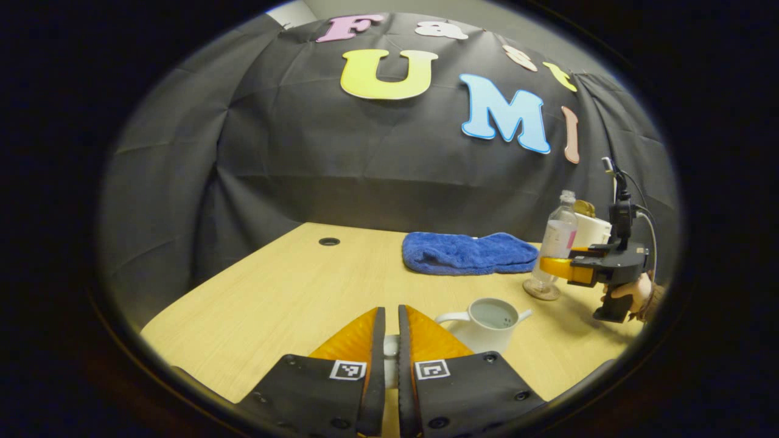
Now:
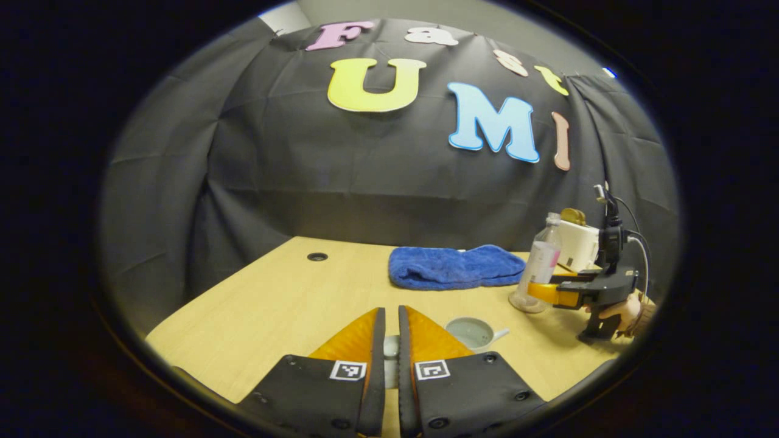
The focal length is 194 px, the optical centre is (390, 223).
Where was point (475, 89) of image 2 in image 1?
[486, 80]
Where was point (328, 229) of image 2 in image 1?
[340, 215]
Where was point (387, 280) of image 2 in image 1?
[401, 264]
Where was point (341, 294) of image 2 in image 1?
[355, 278]
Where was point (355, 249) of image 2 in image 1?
[367, 235]
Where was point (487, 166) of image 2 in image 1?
[499, 155]
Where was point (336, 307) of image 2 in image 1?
[351, 290]
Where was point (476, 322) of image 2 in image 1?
[499, 303]
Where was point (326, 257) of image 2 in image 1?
[338, 241]
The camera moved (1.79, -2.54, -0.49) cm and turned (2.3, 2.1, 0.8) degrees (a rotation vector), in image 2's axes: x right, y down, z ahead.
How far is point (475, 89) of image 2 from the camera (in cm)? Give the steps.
In image 1: (486, 80)
Lens distortion: too large to triangulate
Depth by eye ≈ 52.8 cm
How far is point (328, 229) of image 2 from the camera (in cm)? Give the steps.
In image 1: (340, 215)
Lens distortion: small
Without the rotation = (340, 215) rotated by (-2.3, -2.1, -0.8) degrees = (332, 224)
Shift in y = 224 - 229 = -5 px, too small to triangulate
Depth by eye ≈ 64.8 cm
